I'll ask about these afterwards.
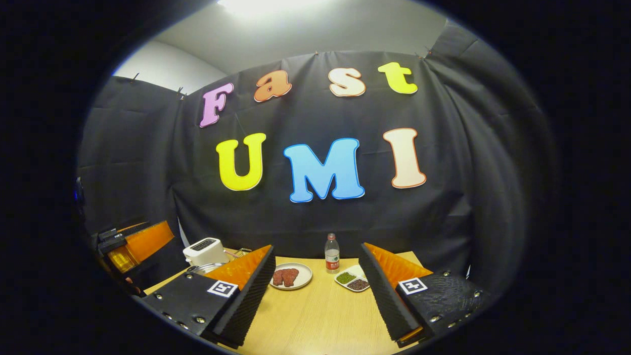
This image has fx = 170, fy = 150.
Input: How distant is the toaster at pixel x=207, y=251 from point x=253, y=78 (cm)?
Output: 103.4 cm.
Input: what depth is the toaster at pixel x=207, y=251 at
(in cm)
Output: 53.2 cm.
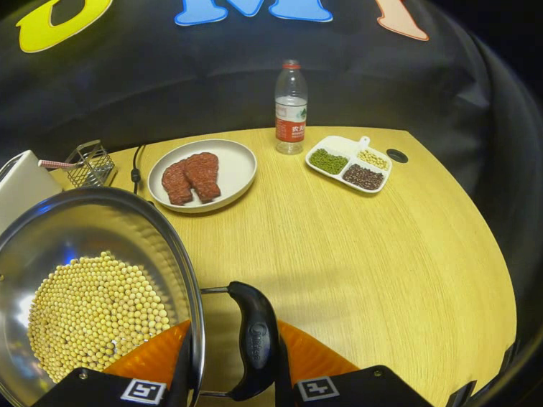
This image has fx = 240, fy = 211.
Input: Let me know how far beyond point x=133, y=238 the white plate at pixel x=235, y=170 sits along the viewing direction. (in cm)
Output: 26.5 cm.
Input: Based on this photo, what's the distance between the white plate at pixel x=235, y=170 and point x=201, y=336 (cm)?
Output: 37.6 cm.
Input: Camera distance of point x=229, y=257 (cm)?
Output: 30.9 cm.
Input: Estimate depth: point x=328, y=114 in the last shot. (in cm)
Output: 54.8 cm.
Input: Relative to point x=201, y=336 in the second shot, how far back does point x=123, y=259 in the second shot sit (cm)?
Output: 8.6 cm.
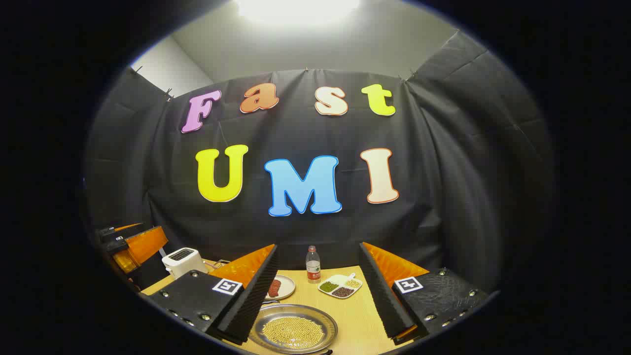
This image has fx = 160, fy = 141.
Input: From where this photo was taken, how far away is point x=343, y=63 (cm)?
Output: 119.3 cm.
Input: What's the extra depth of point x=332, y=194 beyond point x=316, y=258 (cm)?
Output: 11.9 cm.
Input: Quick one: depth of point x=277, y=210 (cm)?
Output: 68.8 cm.
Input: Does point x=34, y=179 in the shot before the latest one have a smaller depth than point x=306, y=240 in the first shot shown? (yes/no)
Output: Yes.
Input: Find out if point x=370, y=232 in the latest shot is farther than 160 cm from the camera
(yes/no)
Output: No.
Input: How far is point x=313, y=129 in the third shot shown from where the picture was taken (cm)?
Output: 69.9 cm.
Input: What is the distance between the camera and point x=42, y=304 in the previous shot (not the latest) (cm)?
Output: 12.6 cm.
